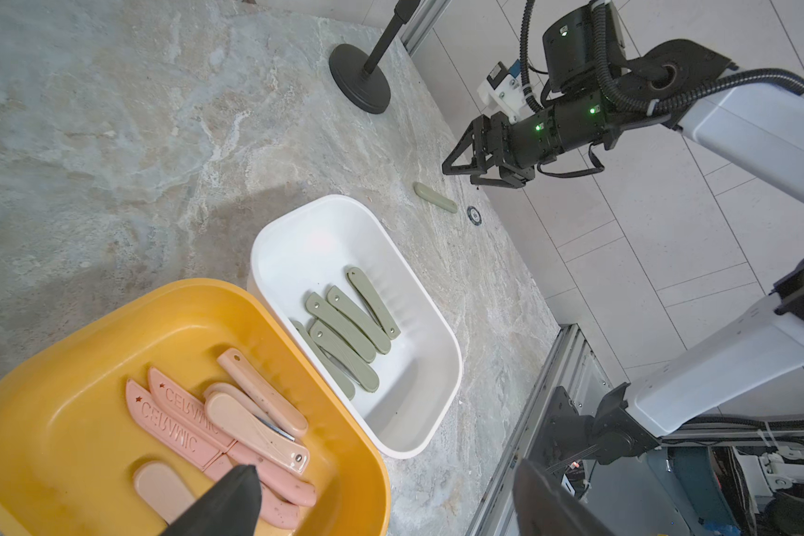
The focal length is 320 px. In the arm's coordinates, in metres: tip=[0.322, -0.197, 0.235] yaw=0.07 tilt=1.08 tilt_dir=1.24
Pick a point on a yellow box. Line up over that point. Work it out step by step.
Yellow box: at (55, 447)
Spot straight below the gripper: (231, 468)
Error right in the image ~ -0.108 m
Error up in the image ~ 0.012 m
Image right, in the arm's axes = (cos(yaw), sin(yaw)) = (cos(0.07), sin(0.07)) = (0.998, 0.070)
Image up, in the arm's axes = (-sin(yaw), cos(yaw)) = (-0.070, 0.998)
Move = error right * image right + error up * image up = -0.108 * (0.998, 0.070) + 0.012 * (-0.070, 0.998) = (-0.109, 0.004) m
Goal = tip + move = (0.322, -0.197) + (-0.109, 0.004) = (0.213, -0.193) m
Length of the move = sqrt((-0.109)**2 + 0.004**2) = 0.109 m
Lined up before the move (within 0.02 m)? 0.109 >= 0.02, so no
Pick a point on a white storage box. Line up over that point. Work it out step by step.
White storage box: at (331, 236)
Spot straight below the gripper: (231, 468)
Error right in the image ~ 0.058 m
Error up in the image ~ 0.228 m
Image right, in the arm's axes = (cos(yaw), sin(yaw)) = (cos(0.07), sin(0.07)) = (0.998, 0.070)
Image up, in the arm's axes = (-sin(yaw), cos(yaw)) = (-0.070, 0.998)
Move = error right * image right + error up * image up = 0.058 * (0.998, 0.070) + 0.228 * (-0.070, 0.998) = (0.042, 0.232) m
Goal = tip + move = (0.322, -0.197) + (0.042, 0.232) = (0.364, 0.035) m
Length of the move = sqrt(0.042**2 + 0.232**2) = 0.236 m
Lined up before the move (within 0.02 m)? 0.236 >= 0.02, so no
